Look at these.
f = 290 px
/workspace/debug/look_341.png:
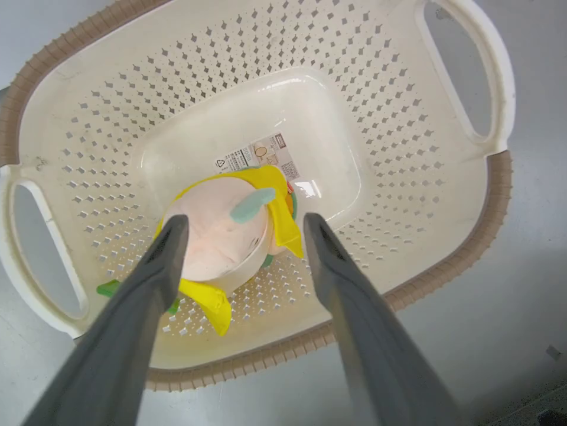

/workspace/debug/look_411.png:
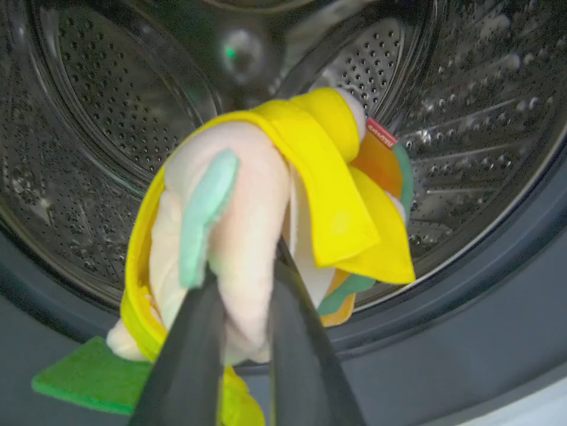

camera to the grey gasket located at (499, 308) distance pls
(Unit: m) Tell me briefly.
The depth is 0.186 m.
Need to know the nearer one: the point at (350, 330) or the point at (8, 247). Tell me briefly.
Looks like the point at (8, 247).
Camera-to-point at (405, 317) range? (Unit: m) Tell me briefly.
Depth: 0.222 m.
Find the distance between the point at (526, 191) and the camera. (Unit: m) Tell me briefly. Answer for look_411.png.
The camera is 0.199 m from the point at (526, 191).
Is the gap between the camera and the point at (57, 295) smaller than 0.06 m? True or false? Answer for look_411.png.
false
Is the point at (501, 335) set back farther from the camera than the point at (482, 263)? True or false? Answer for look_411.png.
false
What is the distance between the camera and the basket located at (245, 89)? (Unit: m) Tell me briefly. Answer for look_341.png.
The camera is 0.317 m from the basket located at (245, 89).
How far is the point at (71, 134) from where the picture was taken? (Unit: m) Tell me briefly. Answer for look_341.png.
I'd say 0.217 m.
